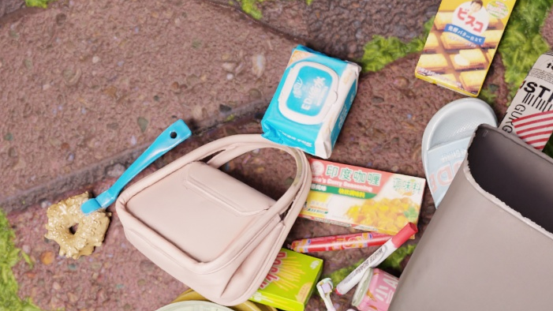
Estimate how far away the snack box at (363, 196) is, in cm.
93.9
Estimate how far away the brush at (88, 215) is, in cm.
96.2
